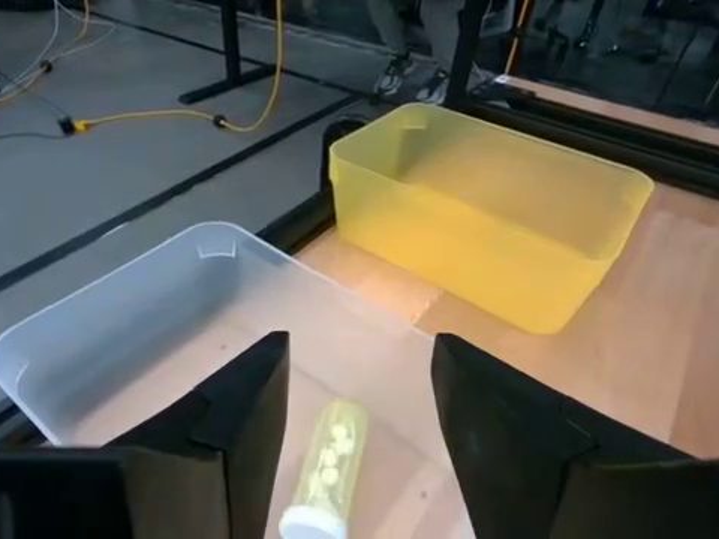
Quick one: depth of point (489,506)? (in cm)
~8.0 cm.

Range to point (483,399)? (in cm)
~8.1 cm.

Of point (333,518) and point (610,102), which sits deeper in the scene?
Point (610,102).

Please tell me the depth of point (33,48) as seen from the camera. (in cm)
~343.2 cm.

Point (57,211) or point (598,297): which one is nearer the camera?
Point (598,297).

Can you estimate how far point (610,102) is from point (33,48)? (in cm)
~420.2 cm.

I want to know how far point (483,399) is from point (57,211). (in cm)
~234.4 cm.

